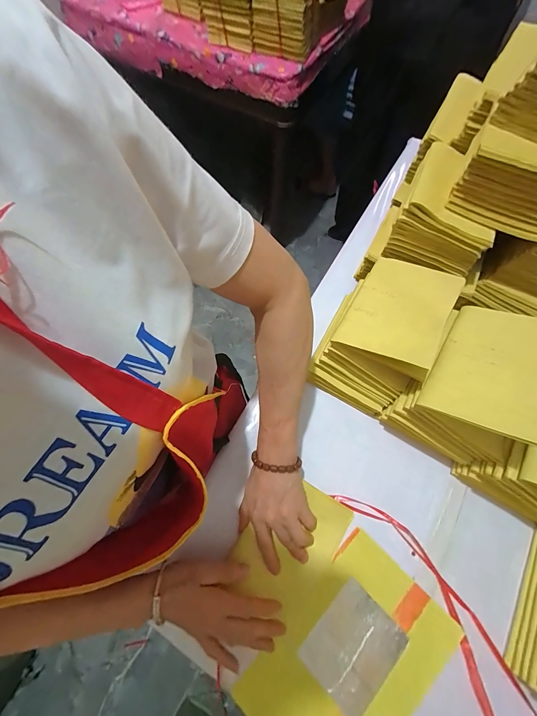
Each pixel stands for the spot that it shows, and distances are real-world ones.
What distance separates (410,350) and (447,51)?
3.800 feet

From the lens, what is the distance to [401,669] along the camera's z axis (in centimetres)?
33.3

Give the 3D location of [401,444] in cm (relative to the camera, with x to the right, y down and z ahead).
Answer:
(19.6, 12.8, 42.8)

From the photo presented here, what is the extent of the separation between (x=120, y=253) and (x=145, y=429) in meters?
0.111

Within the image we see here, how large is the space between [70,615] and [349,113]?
1903 mm

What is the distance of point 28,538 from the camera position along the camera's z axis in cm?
15.2

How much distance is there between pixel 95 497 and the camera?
0.174 m

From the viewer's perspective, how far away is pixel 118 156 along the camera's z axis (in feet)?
0.503

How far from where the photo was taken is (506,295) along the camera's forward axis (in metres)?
0.437

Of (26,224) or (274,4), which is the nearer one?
(26,224)

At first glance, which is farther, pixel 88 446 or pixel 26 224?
pixel 88 446

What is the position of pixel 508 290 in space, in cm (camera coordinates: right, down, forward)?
(35.7, -10.1, 43.1)

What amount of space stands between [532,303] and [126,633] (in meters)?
1.562

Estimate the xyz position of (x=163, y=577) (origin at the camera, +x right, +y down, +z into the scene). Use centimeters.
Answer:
(-11.2, 23.4, 31.0)

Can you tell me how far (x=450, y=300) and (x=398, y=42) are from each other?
3.924ft

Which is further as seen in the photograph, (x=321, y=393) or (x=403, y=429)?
(x=321, y=393)

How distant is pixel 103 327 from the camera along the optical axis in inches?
6.55

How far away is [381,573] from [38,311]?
17.88 inches

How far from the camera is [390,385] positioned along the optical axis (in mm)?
385

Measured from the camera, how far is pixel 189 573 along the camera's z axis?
1.037ft

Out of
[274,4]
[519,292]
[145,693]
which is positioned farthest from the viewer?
[145,693]

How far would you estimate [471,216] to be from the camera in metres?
0.375

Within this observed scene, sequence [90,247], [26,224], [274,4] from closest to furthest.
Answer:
[26,224] < [90,247] < [274,4]
